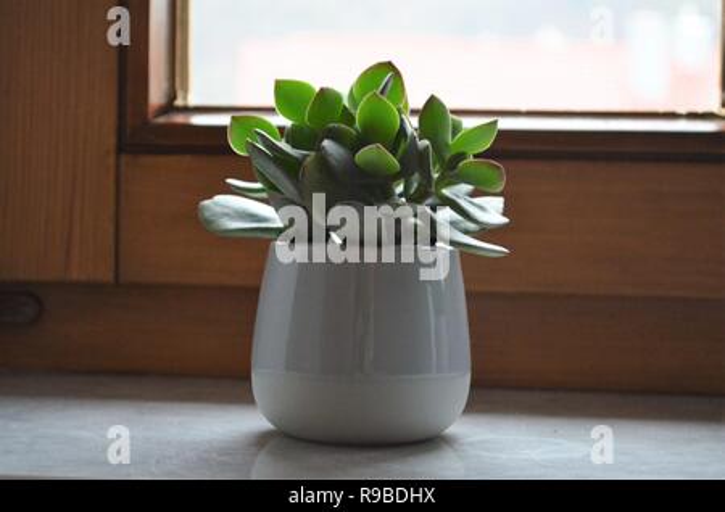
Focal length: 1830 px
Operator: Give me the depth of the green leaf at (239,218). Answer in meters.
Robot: That's 1.021 m.
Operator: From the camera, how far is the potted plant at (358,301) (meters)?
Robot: Around 0.986 m.
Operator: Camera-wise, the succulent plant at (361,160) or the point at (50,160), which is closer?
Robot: The succulent plant at (361,160) is nearer.
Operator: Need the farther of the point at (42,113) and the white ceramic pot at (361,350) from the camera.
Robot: Farther: the point at (42,113)
